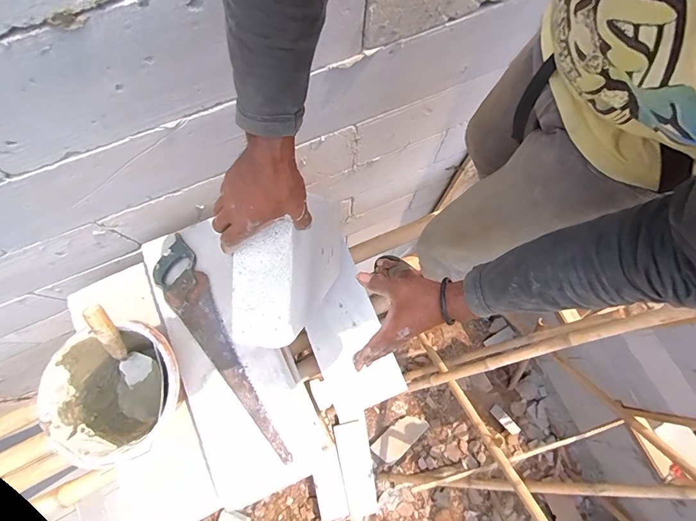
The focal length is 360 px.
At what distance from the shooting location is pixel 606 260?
0.317 meters

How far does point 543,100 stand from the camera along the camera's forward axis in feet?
1.547

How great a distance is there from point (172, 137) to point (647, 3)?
0.648 metres

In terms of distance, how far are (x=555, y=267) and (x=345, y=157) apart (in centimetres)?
70.4

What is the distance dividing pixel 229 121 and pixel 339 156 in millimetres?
344

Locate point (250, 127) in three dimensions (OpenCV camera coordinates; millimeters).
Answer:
(-89, -123, 334)

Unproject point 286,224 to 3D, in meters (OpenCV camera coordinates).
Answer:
(-0.074, -0.043, 0.431)

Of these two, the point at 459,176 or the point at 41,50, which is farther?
the point at 459,176

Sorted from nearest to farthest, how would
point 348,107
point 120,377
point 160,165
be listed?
point 160,165 → point 348,107 → point 120,377

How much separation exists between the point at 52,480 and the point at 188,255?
0.803 m

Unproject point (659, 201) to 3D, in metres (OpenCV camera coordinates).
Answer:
(0.277, -0.052, 0.322)

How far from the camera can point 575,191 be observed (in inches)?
16.83

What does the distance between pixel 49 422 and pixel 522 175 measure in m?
0.915

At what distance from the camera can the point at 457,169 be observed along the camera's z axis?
1.406m

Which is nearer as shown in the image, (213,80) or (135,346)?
(213,80)

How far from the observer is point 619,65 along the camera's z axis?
20.6 centimetres

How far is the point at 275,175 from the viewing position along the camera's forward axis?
1.191ft

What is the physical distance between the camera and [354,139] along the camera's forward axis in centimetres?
89.3

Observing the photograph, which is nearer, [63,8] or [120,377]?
[63,8]

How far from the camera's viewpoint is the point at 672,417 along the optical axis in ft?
6.738

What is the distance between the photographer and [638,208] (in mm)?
339

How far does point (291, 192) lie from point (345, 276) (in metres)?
0.695

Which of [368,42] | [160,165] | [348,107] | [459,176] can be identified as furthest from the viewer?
[459,176]
